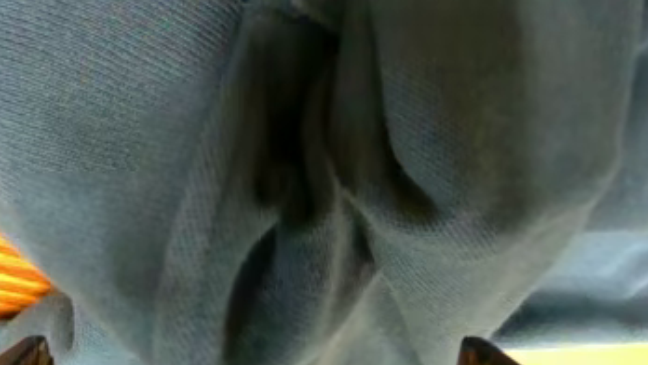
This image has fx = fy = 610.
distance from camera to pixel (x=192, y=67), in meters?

Approx. 0.114 m.

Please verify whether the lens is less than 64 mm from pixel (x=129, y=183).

No.

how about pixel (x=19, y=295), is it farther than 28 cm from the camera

No.

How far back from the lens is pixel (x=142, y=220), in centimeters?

Approx. 11.7 cm.

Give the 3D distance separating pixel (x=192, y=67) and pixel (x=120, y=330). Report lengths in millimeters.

Approx. 55 mm.

